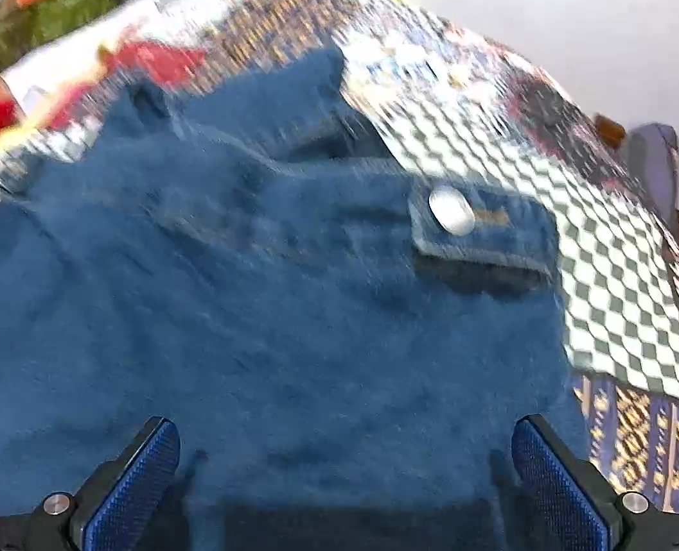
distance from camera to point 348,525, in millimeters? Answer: I'd estimate 109 millimeters.
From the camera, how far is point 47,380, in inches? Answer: 5.0 inches from the camera.
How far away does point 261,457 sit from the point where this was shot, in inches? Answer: It's 4.8 inches away.
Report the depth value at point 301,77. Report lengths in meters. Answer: That's 0.217 meters.
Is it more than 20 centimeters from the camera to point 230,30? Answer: yep
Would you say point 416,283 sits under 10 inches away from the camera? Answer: yep
